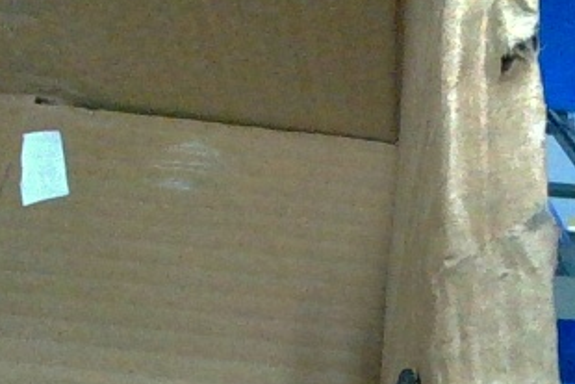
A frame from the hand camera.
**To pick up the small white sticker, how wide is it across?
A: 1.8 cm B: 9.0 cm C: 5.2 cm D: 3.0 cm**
A

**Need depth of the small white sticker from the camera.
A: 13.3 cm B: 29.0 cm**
B

